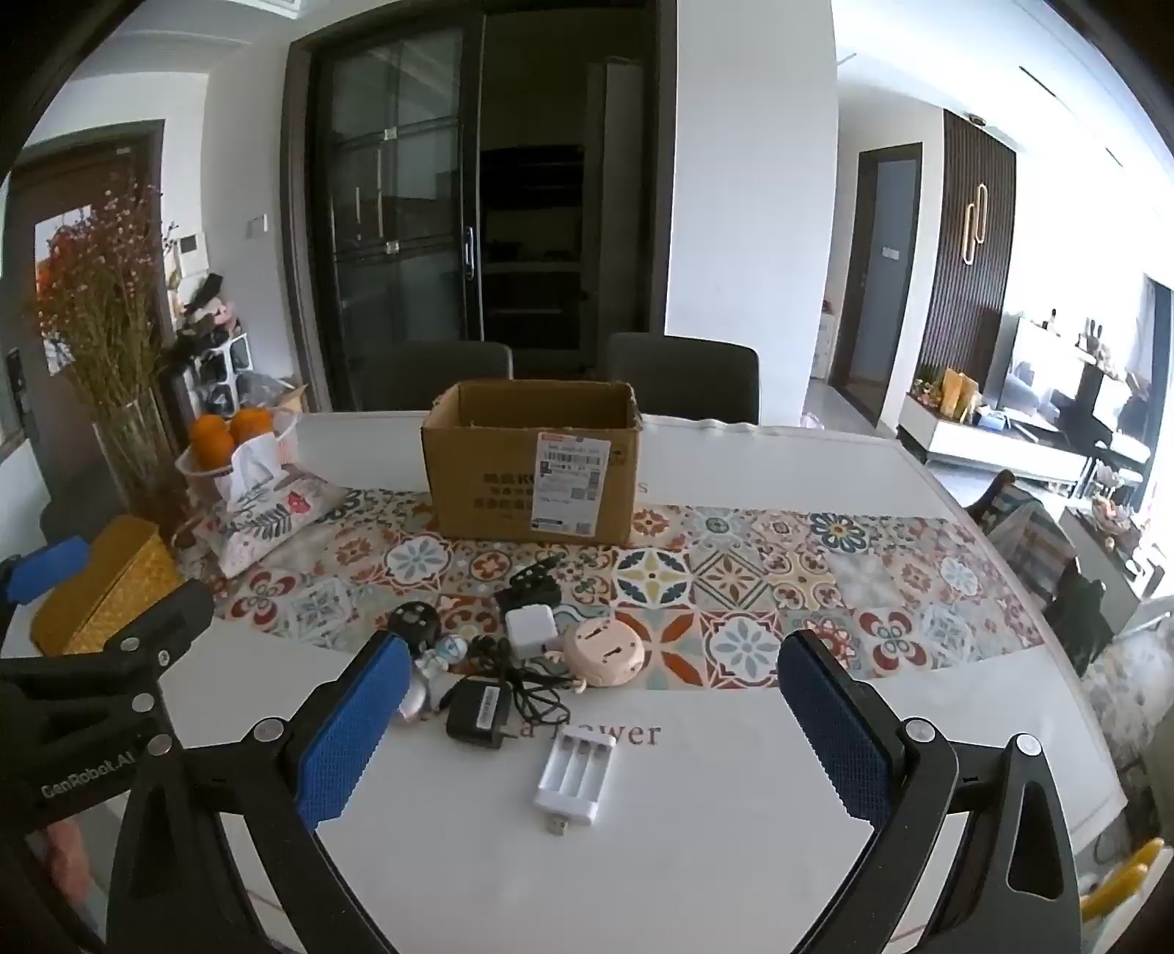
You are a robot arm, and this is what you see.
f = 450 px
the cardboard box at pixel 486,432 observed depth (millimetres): 454
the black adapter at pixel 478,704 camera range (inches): 12.9
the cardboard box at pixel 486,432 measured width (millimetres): 232
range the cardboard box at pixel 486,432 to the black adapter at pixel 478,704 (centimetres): 26.6
